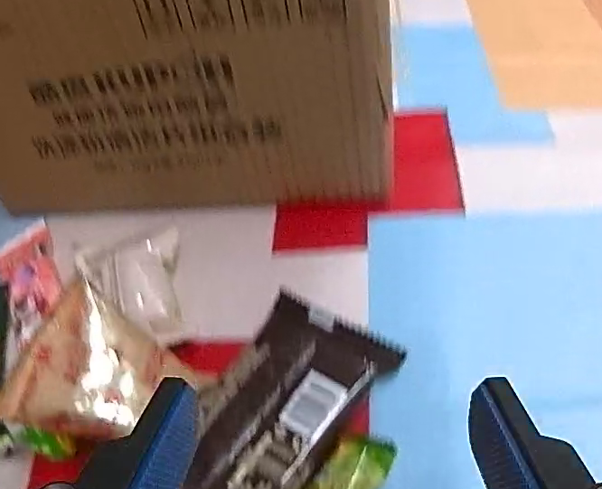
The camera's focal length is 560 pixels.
### Please tell me the depth of the dark brown packet at [281, 429] as seen from the camera. Answer in mm. Answer in JSON.
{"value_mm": 201}

### is the camera less than 200 mm away from the patchwork tablecloth at [597, 267]
Answer in JSON.
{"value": false}

### Looking at this photo, what's the depth of point [540, 90]? Answer in mm. Answer in JSON.
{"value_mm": 322}

### please estimate depth for the gold pouch at [82, 366]
Answer in mm. Answer in JSON.
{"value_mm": 197}

### Along the viewing direction, how far away is the open cardboard box at [164, 68]? Answer in mm. Answer in JSON.
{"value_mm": 222}

### Depth-wise, point [266, 220] or the green wrapper at [353, 474]: which comes first? Answer in JSON.
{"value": "green wrapper at [353, 474]"}

### How far away from the viewer does point [490, 53] sit? Answer in mm. Answer in JSON.
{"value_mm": 353}

### How far is the dark brown packet at [281, 429] from the gold pouch at [82, 366]? Answer in mm. Answer in JSON.
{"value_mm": 79}

